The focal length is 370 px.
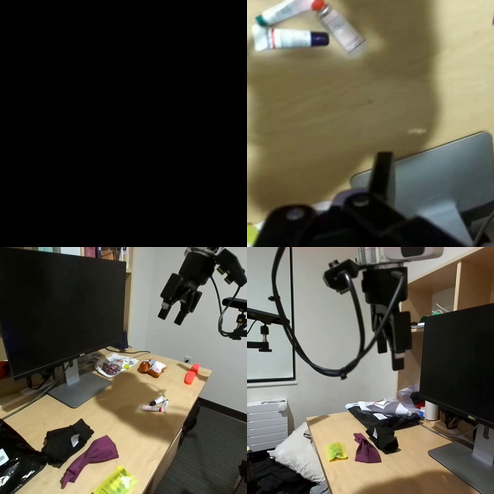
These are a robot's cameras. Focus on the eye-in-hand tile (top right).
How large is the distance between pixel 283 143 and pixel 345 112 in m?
0.096

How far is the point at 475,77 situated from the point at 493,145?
140 millimetres

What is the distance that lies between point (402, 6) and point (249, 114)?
0.795ft

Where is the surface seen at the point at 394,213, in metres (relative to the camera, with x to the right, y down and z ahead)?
(0.007, 0.027, 0.109)

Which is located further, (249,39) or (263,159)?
(263,159)

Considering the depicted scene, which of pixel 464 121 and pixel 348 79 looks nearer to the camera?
pixel 348 79

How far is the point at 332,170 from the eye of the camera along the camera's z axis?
0.577 meters

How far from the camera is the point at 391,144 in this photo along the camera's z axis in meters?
0.572

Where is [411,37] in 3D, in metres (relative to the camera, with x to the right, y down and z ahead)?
(0.055, -0.115, 0.492)

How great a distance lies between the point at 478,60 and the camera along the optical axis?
52.6cm

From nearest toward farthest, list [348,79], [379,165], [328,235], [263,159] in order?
[328,235] < [379,165] < [348,79] < [263,159]

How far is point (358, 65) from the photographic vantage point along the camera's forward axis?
499 mm

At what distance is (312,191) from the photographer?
1.942ft

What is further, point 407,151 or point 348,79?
point 407,151

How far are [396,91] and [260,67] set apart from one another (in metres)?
0.178

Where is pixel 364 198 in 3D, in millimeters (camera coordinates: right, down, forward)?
(-2, 24, 117)

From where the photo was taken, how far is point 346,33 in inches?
18.35

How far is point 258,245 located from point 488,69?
0.495 metres

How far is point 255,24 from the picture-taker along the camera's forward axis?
453 millimetres

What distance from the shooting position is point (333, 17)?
455mm

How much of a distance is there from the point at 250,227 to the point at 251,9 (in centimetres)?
33.2

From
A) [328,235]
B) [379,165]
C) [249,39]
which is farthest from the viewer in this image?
[249,39]

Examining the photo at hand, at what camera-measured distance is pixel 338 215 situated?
0.383ft
